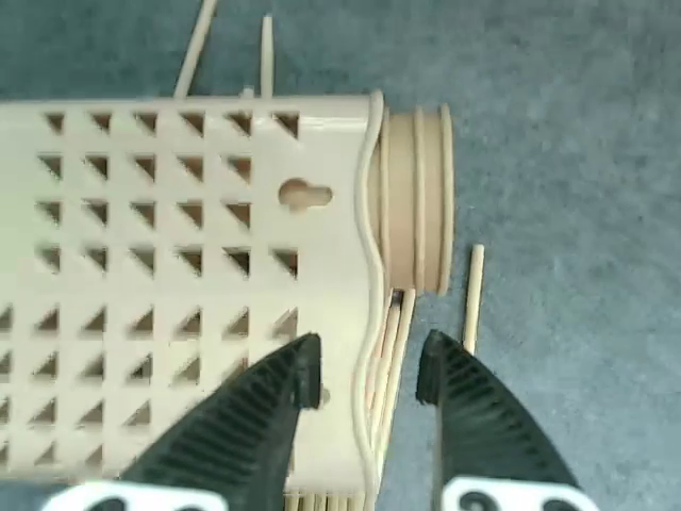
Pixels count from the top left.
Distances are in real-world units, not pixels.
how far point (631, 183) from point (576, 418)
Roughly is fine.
Roughly 12 cm.
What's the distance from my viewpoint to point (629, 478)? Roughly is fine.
That's 24 cm.
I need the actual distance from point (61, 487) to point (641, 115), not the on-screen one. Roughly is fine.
roughly 34 cm
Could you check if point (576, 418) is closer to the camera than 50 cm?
Yes.
